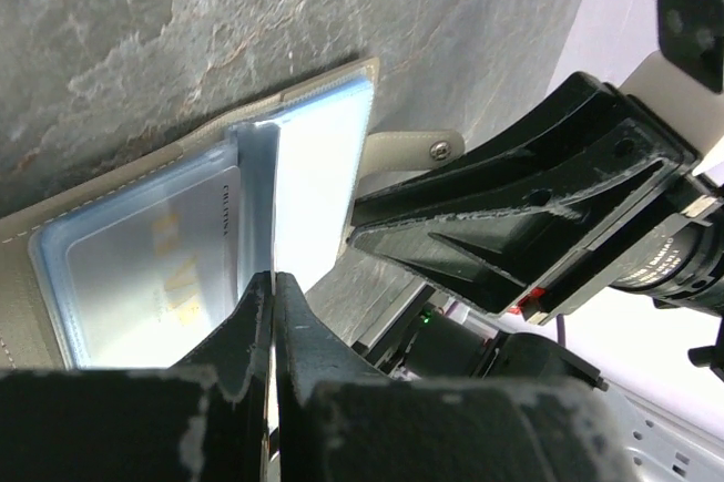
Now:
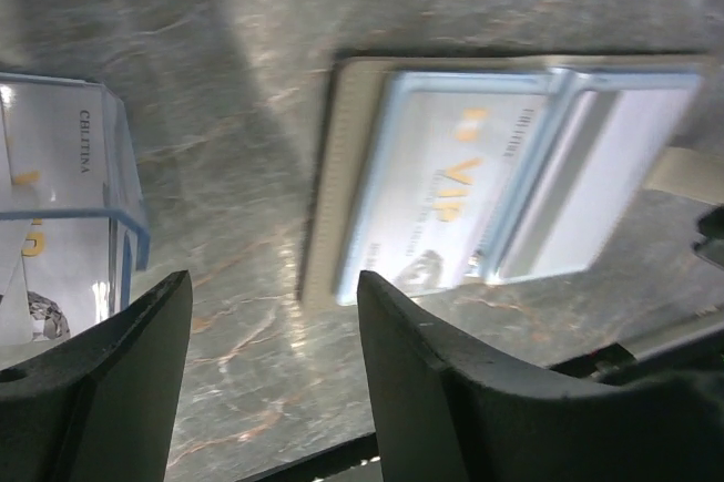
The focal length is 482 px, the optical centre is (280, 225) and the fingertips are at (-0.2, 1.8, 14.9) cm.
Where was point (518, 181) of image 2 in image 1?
[246, 245]
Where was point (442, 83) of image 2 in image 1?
[102, 216]
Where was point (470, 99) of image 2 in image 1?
[150, 212]
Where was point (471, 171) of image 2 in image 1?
[193, 269]
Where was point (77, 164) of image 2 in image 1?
out of view
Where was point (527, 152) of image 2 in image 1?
[243, 218]
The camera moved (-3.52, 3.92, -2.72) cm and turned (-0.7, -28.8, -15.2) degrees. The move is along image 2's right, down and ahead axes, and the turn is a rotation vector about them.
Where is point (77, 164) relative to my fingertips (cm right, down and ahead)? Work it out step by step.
Match in image 1: out of view, so can't triangulate
Depth by eye: about 13.1 cm
Right of the camera = (x - centre x) * depth / focal length = (77 - 280) * 13.1 / 482 = -5.5 cm
Down from the camera = (y - centre y) * depth / focal length = (164 - 225) * 13.1 / 482 = -1.7 cm
From the fingertips = (right, down, depth) - fingertips = (-5.5, -1.7, 13.1) - (-0.2, 1.8, 14.9) = (-5.3, -3.5, -1.8) cm
Between the fingers? no
